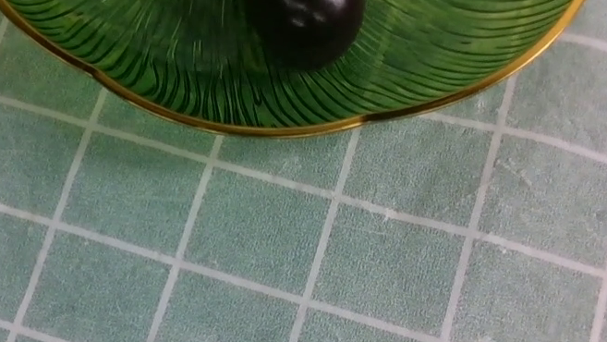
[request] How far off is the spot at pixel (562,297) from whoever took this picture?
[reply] roughly 290mm
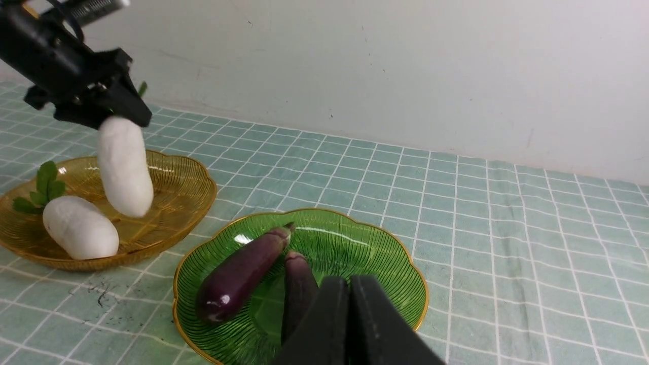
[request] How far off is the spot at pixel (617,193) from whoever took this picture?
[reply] roughly 720mm
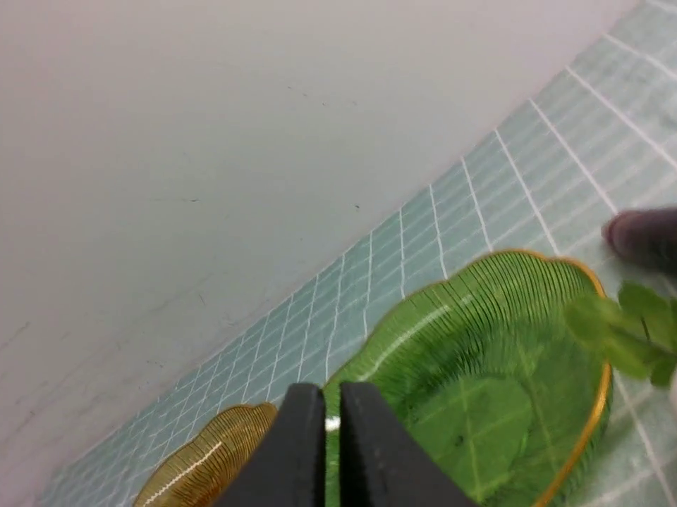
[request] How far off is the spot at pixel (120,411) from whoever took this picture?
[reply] roughly 997mm
